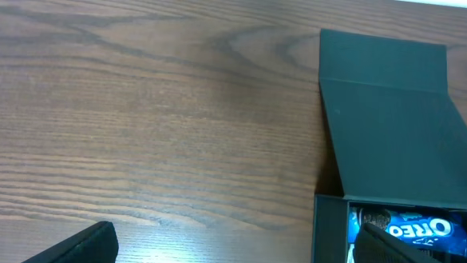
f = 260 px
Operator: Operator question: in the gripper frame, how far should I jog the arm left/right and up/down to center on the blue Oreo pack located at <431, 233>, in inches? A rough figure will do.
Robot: Right 9 in / down 6 in.
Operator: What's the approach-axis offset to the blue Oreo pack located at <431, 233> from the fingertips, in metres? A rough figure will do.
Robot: Roughly 0.16 m.
